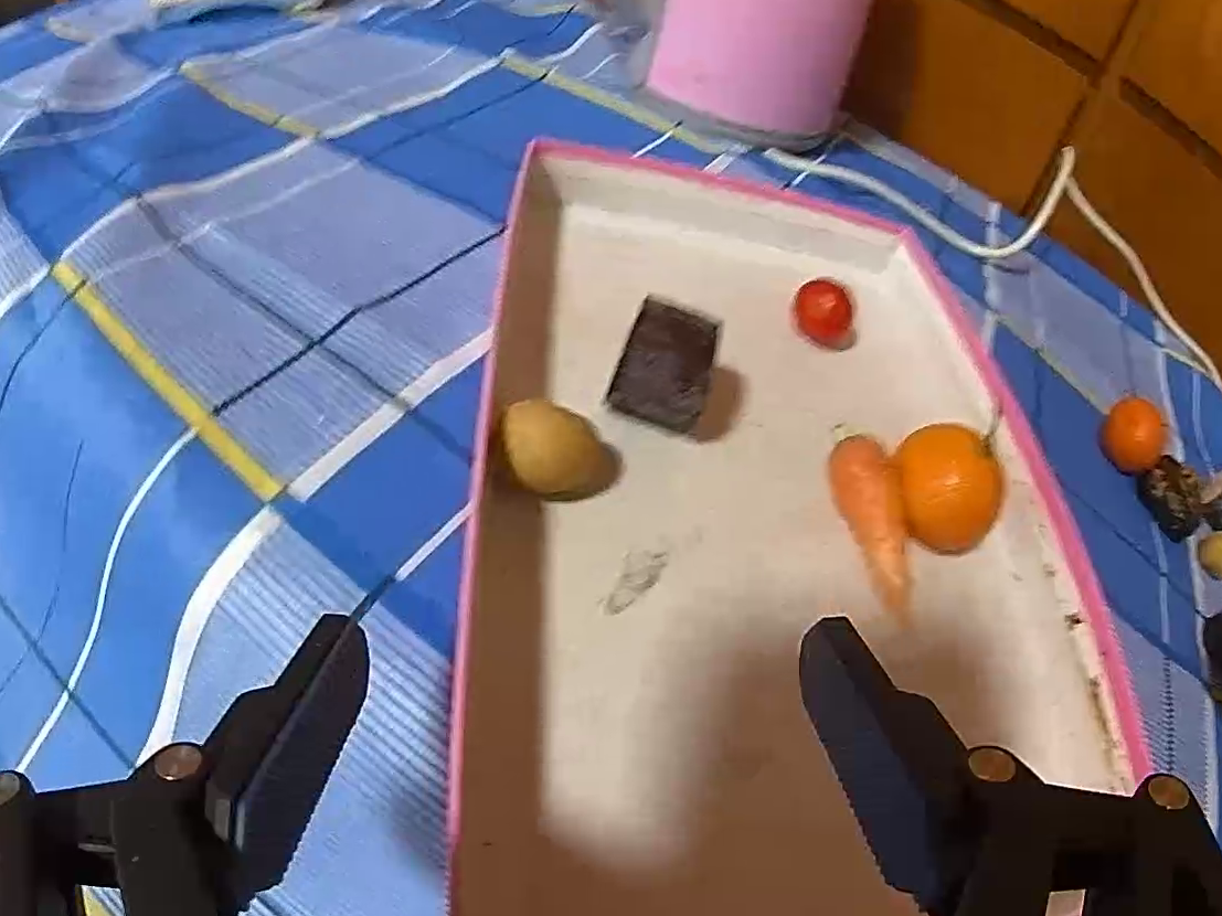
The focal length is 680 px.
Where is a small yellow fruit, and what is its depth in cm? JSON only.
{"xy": [553, 448], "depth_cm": 16.7}
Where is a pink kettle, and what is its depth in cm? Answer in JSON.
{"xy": [750, 10], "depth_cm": 32.1}
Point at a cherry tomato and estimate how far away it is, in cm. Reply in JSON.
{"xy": [822, 304], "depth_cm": 24.5}
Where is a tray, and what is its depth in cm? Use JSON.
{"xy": [663, 872], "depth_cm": 12.4}
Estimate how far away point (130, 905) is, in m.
0.044
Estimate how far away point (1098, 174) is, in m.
0.404
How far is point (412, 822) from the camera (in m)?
0.134
